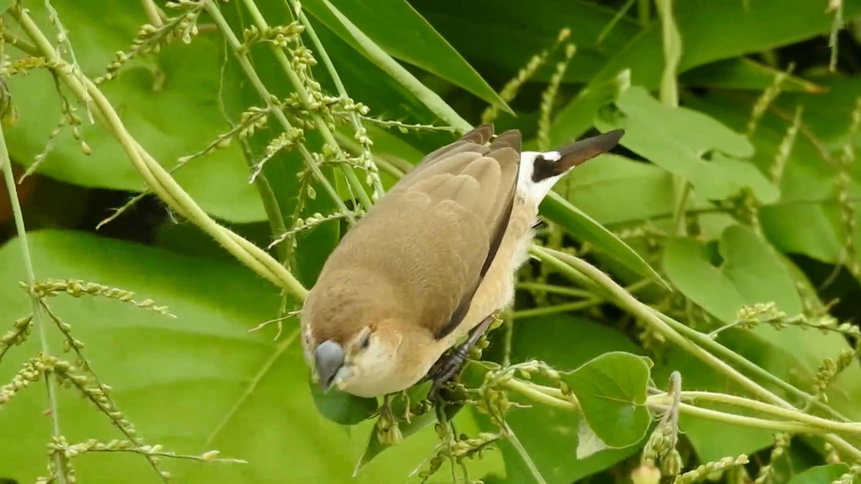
**Camera-to-brown bird at (432, 262) range in cm? No need to be exact.**
33cm.

**Find the depth of the heart-shaped leaf at (757, 343). Use cm. No need to be exact.**
39cm.

**Please determine whether the spot at (813, 172) is closer to the camera than the spot at (51, 213). (Y/N)**
N.

**Which lies at a shorter distance from the camera: the spot at (199, 435) or the spot at (189, 65)?**
The spot at (199, 435).

**From the heart-shaped leaf at (757, 343), how far is the brown bird at (432, 262) in cm? No need to be exact.**
12cm.

